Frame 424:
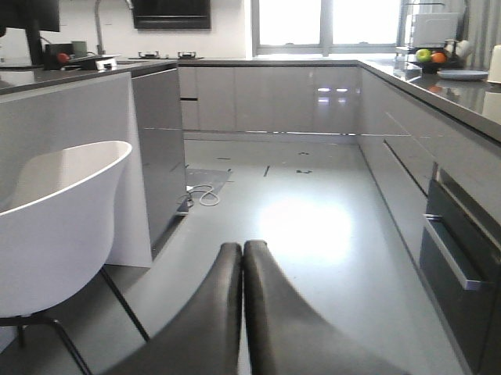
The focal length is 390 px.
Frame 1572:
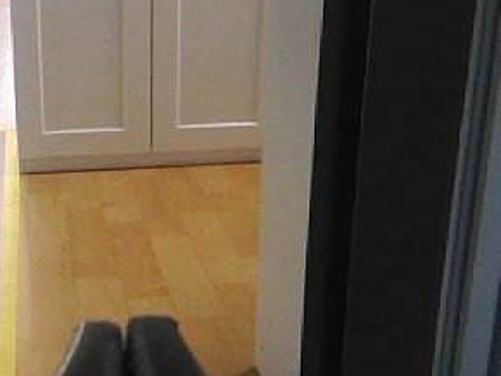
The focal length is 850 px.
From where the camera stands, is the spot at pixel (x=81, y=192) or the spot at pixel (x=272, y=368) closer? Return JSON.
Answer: {"answer": "spot at pixel (x=272, y=368)"}
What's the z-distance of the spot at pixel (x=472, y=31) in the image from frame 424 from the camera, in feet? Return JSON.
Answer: {"answer_ft": 8.2}
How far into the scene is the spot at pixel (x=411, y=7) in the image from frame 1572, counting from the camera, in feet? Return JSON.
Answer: {"answer_ft": 0.9}
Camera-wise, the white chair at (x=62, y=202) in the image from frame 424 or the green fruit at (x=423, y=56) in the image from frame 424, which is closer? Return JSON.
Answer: {"answer": "white chair"}
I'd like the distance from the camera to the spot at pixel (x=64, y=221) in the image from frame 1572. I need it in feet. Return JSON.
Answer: {"answer_ft": 8.2}
